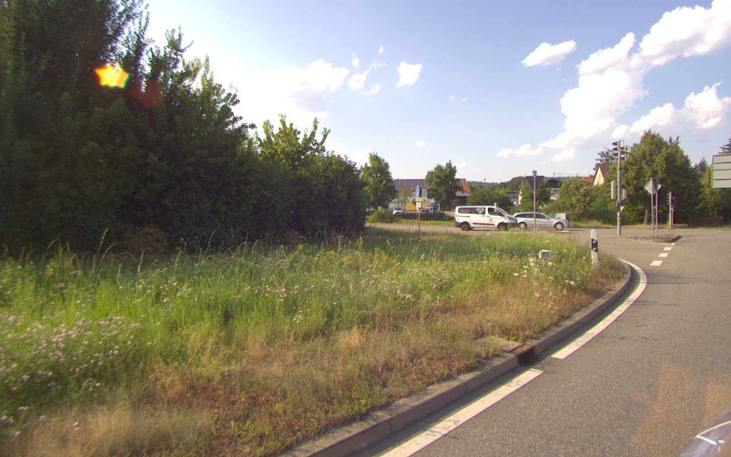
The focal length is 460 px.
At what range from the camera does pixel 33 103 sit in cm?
1097

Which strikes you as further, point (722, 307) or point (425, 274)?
point (722, 307)

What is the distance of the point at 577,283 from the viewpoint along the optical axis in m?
6.77

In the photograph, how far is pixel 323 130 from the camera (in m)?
21.5

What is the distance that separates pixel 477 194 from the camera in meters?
53.7

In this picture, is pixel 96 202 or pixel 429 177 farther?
pixel 429 177

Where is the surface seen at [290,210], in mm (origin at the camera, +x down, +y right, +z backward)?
(-673, -2959, -17847)

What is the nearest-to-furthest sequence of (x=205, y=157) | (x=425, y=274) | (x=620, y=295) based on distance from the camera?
(x=425, y=274) → (x=620, y=295) → (x=205, y=157)

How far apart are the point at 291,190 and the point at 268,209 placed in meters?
1.54

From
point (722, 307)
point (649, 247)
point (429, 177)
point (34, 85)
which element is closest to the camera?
point (722, 307)

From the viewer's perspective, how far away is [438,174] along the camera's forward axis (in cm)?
6571

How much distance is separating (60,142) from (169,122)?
4.26 metres

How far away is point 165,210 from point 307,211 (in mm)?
5948

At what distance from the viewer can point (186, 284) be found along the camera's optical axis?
6058mm

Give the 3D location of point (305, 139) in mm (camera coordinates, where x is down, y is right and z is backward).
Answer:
(-3873, -2741, -20359)

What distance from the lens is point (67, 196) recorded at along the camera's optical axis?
10.8m

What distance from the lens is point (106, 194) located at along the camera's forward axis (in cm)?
1159

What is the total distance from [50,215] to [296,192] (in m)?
8.59

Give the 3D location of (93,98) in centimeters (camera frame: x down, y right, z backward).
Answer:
(-376, -820, -1322)

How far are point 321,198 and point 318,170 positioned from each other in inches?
55.7

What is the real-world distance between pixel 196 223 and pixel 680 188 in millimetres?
51130

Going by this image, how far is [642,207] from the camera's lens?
63.1 meters

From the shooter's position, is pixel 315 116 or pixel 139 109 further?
pixel 315 116
